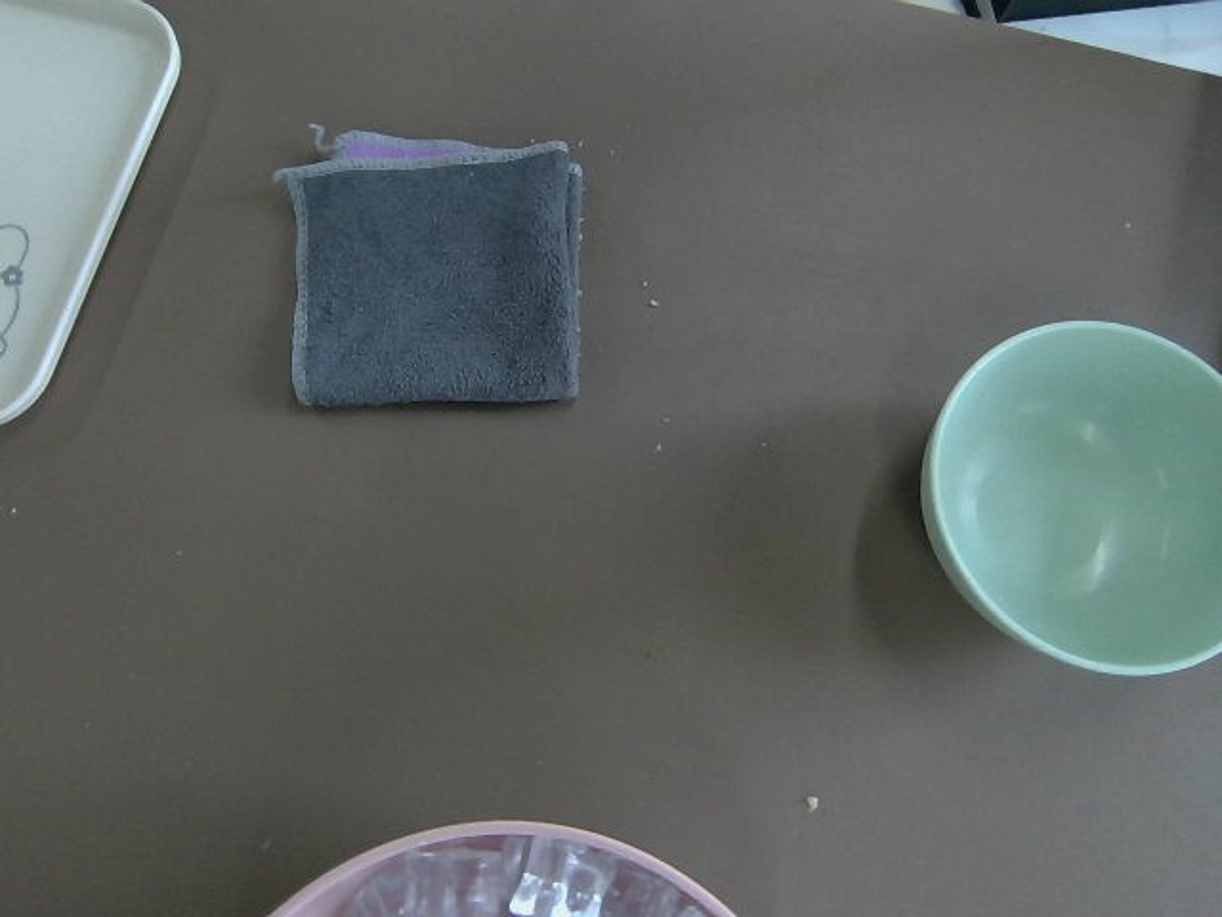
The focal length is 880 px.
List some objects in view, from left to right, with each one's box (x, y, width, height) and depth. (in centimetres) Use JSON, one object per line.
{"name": "white tray", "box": [0, 0, 179, 422], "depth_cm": 42.1}
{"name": "gray cloth", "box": [277, 143, 305, 264], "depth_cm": 39.5}
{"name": "light green bowl", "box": [922, 321, 300, 353], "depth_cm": 37.5}

